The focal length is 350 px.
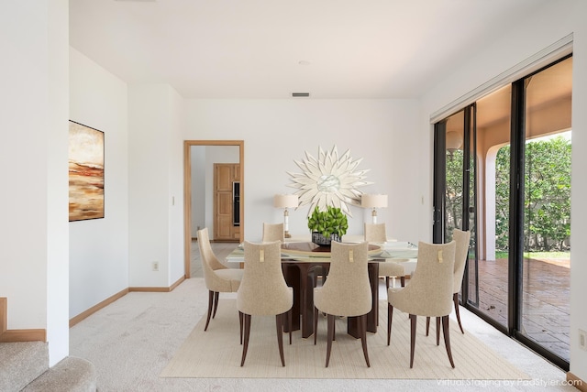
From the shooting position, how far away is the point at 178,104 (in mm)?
5211

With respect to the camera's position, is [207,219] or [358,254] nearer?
[358,254]

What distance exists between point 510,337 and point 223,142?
14.5 ft

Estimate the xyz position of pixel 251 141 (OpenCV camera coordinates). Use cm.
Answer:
(-66, -86, 549)

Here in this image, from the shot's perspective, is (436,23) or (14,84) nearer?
(14,84)

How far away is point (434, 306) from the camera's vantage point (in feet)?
8.59

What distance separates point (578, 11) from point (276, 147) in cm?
386

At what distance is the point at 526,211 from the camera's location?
3094 mm

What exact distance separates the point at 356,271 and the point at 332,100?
3556 mm

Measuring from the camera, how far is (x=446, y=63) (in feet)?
13.0

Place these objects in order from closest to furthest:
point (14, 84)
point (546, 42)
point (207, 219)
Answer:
point (14, 84) → point (546, 42) → point (207, 219)

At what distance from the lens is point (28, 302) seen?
2.12 m

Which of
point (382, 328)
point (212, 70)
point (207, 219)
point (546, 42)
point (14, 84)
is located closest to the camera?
point (14, 84)

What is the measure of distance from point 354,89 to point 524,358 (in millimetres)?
3674

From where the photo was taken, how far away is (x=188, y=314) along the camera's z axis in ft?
12.7

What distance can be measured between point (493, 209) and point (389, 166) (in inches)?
81.4

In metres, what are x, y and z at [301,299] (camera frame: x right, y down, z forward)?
(0.07, 0.94, 3.16)

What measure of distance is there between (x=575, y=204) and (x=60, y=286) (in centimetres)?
349

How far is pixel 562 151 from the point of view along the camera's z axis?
8.97 feet

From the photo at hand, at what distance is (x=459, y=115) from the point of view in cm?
436

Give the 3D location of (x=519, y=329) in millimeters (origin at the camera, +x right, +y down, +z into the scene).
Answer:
(2064, 1218, 3172)

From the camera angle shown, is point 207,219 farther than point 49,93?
Yes

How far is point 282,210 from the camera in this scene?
549 cm
